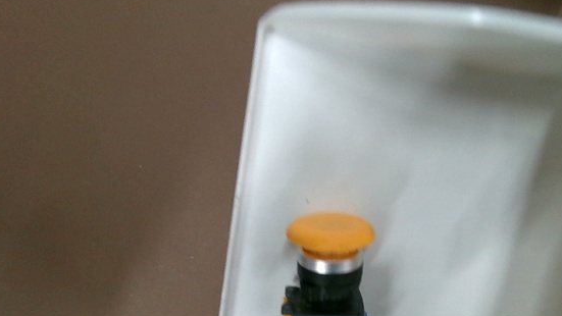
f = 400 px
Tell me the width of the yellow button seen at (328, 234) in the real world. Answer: 2.3 centimeters.
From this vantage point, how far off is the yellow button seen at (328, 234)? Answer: 18.3 centimeters.
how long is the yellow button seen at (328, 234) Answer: 4.2 centimeters.
